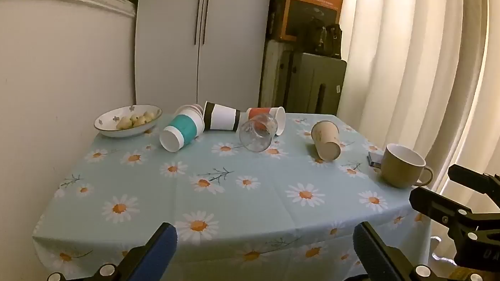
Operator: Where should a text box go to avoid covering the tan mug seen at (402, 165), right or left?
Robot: left
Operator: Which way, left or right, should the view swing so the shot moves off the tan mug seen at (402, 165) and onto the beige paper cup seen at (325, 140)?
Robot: left
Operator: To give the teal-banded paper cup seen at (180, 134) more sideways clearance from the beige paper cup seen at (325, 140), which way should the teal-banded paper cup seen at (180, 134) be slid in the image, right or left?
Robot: left
